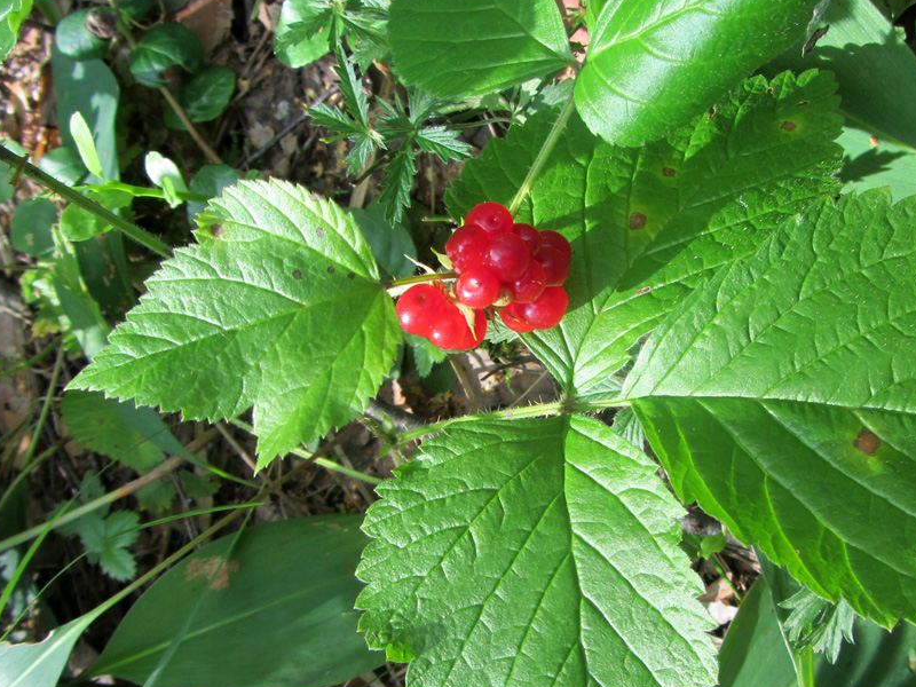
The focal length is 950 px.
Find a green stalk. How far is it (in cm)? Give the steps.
Position in the image: (543, 155)
Edge pixels: (512, 213), (575, 95)
Apparent span = √((575 − 512)² + (213 − 95)²) = 134 px
True span ≈ 1.8 cm
Depth = focal length × true span ÷ apparent span = 950 × 1.8 ÷ 134 = 12.8 cm
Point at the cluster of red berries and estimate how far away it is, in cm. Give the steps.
Position in the image: (491, 282)
Edge pixels: (403, 328), (567, 241)
Apparent span = √((567 − 403)² + (328 − 241)²) = 186 px
True span ≈ 2.4 cm
Depth = focal length × true span ÷ apparent span = 950 × 2.4 ÷ 186 = 12.3 cm
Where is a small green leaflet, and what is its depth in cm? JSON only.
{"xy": [898, 410], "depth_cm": 11.8}
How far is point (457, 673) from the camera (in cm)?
12.1
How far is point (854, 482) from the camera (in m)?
0.117
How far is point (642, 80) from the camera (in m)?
0.115
